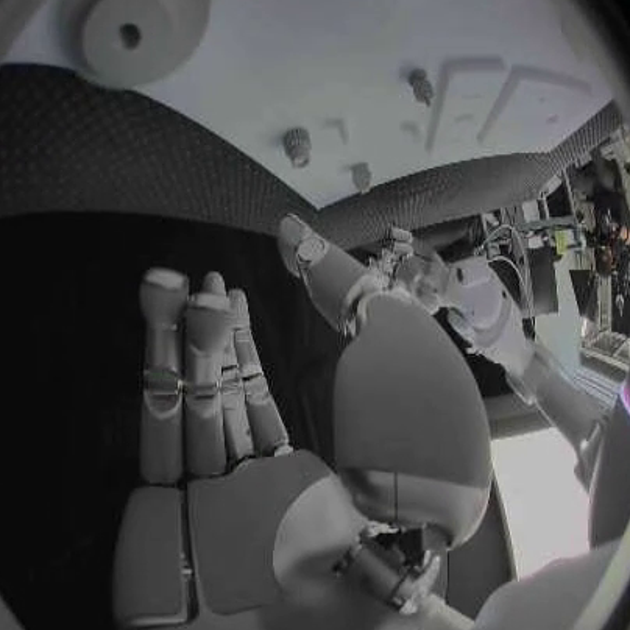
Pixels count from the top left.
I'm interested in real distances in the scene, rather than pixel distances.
how far pixel (169, 134) from pixel (309, 376)
Answer in a sentence.
=> Between pixel (169, 134) and pixel (309, 376), the distance is 1088 millimeters.
How far are pixel (297, 203) and pixel (172, 211) from each other? Answer in a sentence.
=> The straight-line distance between pixel (297, 203) and pixel (172, 211) is 165 millimeters.
Pixel (166, 152) from pixel (162, 128), distance? Answer in a sentence.
=> In the real scene, pixel (166, 152) and pixel (162, 128) are separated by 22 millimeters, point to point.
Distance of pixel (162, 128) from camera < 230 millimeters? Write 1 for yes and 0 for no.
=> 1
Would pixel (169, 134) be farther from the viewpoint than pixel (309, 376)? Write 1 for yes and 0 for no.
=> 0
